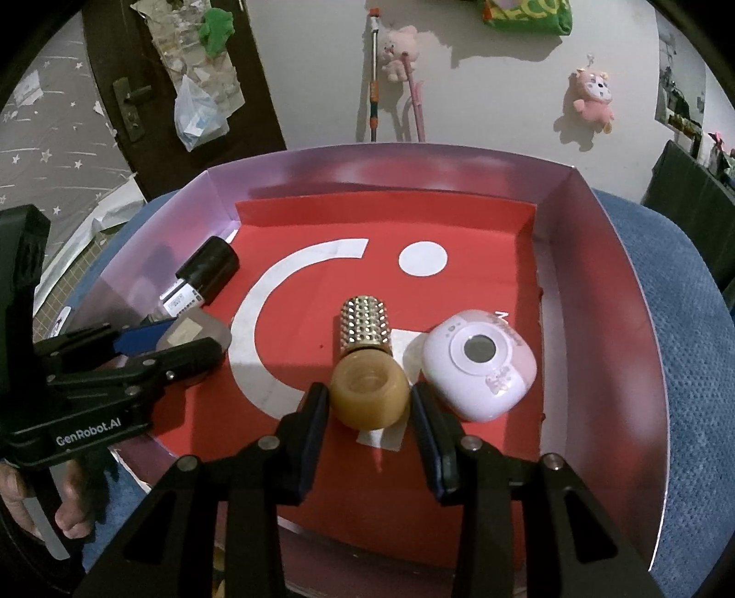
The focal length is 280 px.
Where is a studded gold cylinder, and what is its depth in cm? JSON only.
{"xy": [365, 324], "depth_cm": 13.2}
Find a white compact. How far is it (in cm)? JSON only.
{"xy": [480, 366], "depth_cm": 10.6}
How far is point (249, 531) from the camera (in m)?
0.043
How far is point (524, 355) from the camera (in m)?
0.105
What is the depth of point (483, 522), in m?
0.046
